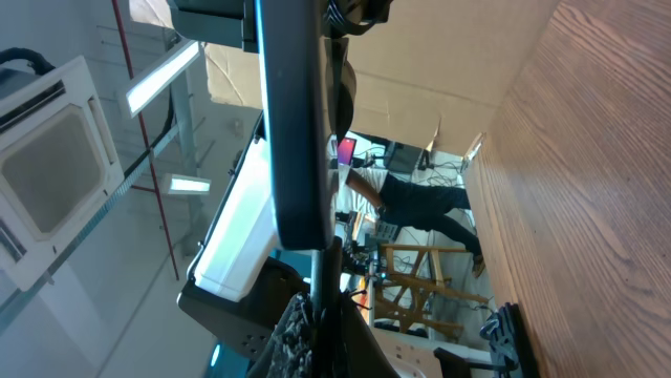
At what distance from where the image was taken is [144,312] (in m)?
4.368

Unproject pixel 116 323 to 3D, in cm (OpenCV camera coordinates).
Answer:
(-247.8, 156.7, 387.6)

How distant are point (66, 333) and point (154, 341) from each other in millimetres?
1215

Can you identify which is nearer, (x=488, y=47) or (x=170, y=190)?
(x=488, y=47)

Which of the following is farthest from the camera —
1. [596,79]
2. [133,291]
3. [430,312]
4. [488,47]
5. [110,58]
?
[133,291]

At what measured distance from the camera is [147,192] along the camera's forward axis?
4.080 metres

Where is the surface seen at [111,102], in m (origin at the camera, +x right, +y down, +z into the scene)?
(-2.114, -0.814, 3.231)

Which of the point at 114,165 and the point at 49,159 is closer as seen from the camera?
the point at 49,159

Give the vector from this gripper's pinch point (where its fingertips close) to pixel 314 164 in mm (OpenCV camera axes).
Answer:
(-3, -38, -42)

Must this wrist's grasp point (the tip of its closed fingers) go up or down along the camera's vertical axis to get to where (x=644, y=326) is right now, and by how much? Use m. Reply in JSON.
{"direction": "down", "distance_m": 0.103}

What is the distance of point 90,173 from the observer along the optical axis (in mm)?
2258

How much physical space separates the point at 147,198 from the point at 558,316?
4.450 metres

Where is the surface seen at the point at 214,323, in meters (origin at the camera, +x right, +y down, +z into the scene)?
(-0.116, 0.134, 0.334)

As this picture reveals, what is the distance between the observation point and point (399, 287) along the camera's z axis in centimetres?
280.9

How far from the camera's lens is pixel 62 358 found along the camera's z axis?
10.371 ft

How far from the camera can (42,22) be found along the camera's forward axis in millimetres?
2438

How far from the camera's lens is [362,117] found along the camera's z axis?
31.96 inches

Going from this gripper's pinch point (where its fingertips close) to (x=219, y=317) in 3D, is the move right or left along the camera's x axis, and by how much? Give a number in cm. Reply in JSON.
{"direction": "left", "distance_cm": 10.9}

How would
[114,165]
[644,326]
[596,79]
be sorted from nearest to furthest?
[644,326]
[596,79]
[114,165]

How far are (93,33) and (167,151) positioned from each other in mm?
1573

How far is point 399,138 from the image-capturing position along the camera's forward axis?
839 millimetres

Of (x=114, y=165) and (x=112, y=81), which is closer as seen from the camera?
(x=114, y=165)

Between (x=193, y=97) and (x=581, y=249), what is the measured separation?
465.4 centimetres

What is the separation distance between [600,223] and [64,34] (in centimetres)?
349.8

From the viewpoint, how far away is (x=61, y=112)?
6.405 ft

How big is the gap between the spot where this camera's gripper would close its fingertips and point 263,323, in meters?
0.266

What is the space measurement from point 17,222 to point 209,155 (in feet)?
10.904
